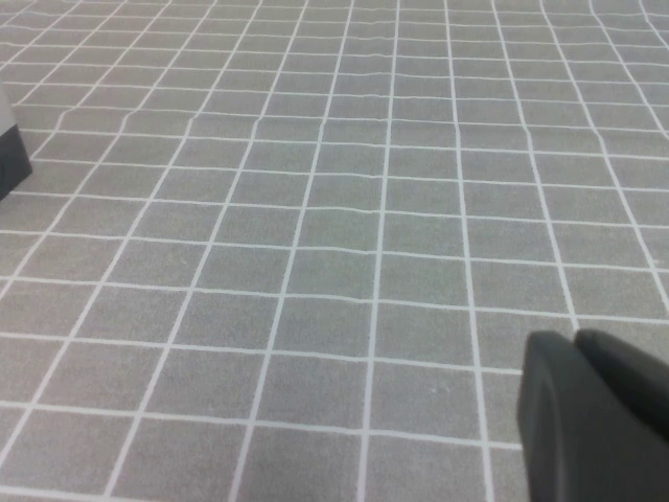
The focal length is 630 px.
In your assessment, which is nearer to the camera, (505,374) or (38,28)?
(505,374)

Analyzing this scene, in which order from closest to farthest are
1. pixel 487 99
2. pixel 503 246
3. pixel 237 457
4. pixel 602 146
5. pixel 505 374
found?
pixel 237 457, pixel 505 374, pixel 503 246, pixel 602 146, pixel 487 99

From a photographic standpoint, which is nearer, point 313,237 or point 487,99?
point 313,237

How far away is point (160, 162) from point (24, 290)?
131mm

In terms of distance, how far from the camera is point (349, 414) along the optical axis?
0.845 feet

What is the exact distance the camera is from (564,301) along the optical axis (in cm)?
30.4

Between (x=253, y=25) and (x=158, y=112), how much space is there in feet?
0.56

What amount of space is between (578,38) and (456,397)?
41.1 centimetres

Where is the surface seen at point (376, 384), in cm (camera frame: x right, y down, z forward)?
(2.2, 5.4, 27.0)

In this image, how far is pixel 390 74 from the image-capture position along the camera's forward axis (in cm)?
50.8

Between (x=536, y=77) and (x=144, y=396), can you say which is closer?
(x=144, y=396)

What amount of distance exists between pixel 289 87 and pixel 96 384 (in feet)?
0.98

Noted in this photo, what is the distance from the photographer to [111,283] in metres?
0.33

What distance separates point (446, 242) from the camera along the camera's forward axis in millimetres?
346

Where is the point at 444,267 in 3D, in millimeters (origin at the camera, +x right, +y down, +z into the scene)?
(62, 5, 329)

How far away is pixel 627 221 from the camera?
35.1 cm

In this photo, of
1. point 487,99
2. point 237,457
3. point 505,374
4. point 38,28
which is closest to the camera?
point 237,457

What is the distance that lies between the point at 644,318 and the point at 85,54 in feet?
1.61

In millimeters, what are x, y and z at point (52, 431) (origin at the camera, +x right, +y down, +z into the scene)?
(-110, 70, 257)

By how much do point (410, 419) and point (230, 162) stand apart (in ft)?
0.74

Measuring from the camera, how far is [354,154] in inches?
16.52

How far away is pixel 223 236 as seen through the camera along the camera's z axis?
1.164 feet

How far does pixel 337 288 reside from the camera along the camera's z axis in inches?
12.57
